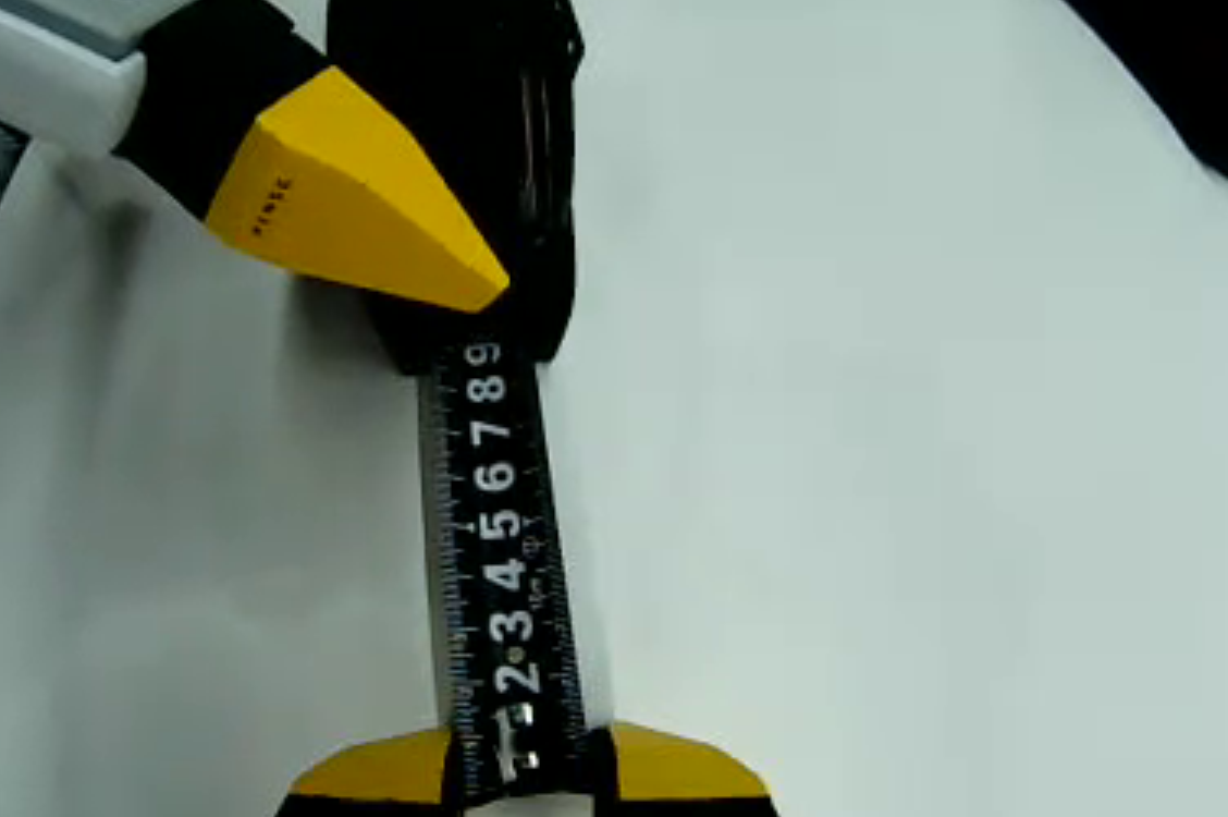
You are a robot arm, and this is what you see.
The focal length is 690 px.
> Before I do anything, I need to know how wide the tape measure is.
23 millimetres
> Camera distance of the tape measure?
111 millimetres
